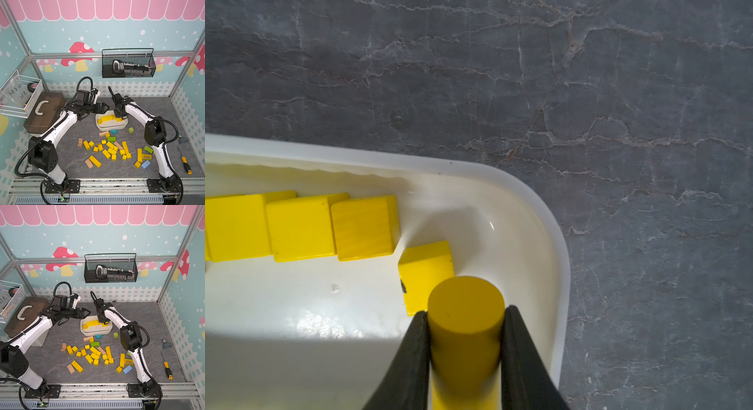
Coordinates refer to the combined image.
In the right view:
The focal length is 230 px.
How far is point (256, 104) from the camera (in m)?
0.141
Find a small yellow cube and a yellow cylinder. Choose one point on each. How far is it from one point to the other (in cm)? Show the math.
Small yellow cube: at (426, 264), depth: about 13.0 cm
Yellow cylinder: at (466, 301), depth: about 8.6 cm
Gap in the image plane: about 2.2 cm
Depth gap = 13.0 - 8.6 = 4.4 cm
Straight-line distance = sqrt(gap in the image plane^2 + depth gap^2) = sqrt(2.2^2 + 4.4^2) = 4.9 cm
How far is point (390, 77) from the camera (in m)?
0.149
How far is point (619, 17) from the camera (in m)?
0.165
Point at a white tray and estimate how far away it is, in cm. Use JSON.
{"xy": [528, 193], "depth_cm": 10.2}
